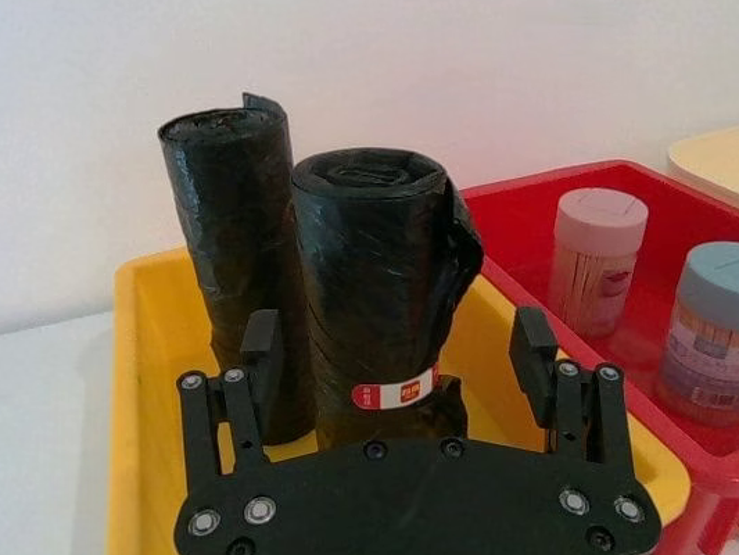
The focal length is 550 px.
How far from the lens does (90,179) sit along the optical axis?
13.27 inches

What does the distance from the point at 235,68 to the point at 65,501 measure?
10.11 inches

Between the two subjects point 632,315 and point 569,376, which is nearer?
point 569,376

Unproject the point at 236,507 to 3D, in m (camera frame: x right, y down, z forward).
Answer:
(-0.026, 0.044, 0.106)

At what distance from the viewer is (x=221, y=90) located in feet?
1.133

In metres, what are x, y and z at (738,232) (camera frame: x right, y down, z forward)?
(0.231, -0.028, 0.329)

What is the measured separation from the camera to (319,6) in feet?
1.139

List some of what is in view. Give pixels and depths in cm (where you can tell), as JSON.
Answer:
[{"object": "pink-lid jar", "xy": [598, 258], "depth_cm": 31.1}, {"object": "blue-lid jar", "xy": [732, 328], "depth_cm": 24.7}, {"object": "garbage bag", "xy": [372, 287]}, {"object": "plain black roll", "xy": [226, 232]}, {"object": "yellow bin", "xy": [142, 398]}]

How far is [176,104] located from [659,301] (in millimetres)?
349

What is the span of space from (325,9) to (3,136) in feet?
0.665

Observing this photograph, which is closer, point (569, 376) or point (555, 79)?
point (569, 376)

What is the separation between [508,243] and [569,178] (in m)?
0.070

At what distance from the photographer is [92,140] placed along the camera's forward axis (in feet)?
1.077

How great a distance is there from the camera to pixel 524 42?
0.417m

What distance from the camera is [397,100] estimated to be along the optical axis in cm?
39.7

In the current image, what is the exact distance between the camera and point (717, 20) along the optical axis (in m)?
0.485

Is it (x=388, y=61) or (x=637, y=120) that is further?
(x=637, y=120)

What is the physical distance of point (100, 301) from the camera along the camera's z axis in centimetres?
37.9
